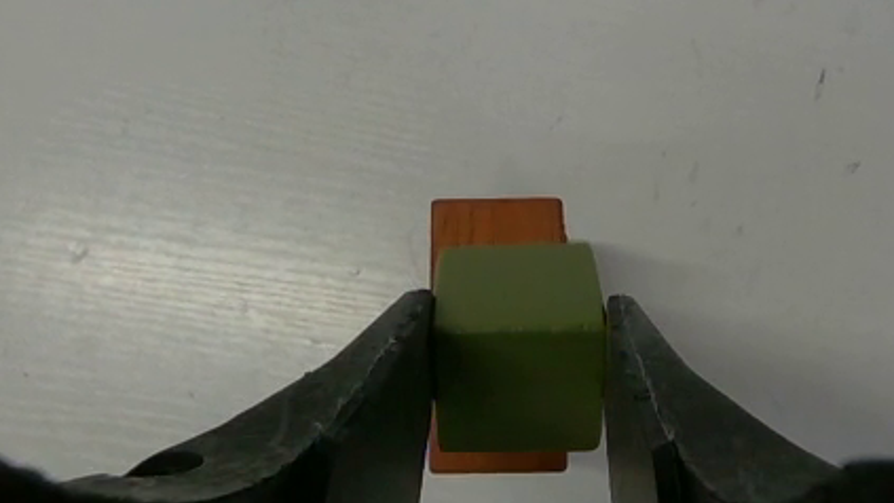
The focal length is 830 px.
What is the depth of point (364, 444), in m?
0.09
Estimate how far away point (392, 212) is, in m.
0.26
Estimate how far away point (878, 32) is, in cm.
27.2
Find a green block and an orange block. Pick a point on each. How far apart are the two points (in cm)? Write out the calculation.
Green block: pixel (520, 337), depth ≈ 13.8 cm
Orange block: pixel (459, 220), depth ≈ 18.6 cm
Offset in the image plane ≈ 2.4 cm
Depth offset = 18.6 - 13.8 = 4.8 cm
Distance = √(offset in the image plane² + depth offset²) = √(2.4² + 4.8²) = 5.4 cm
